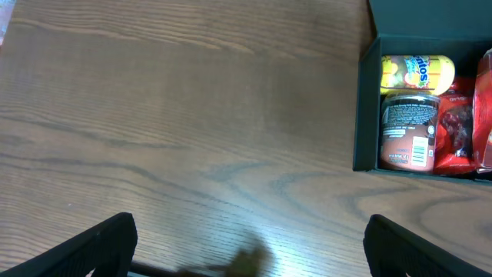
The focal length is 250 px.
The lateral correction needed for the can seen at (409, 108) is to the right.
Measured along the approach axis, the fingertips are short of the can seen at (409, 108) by ten inches.
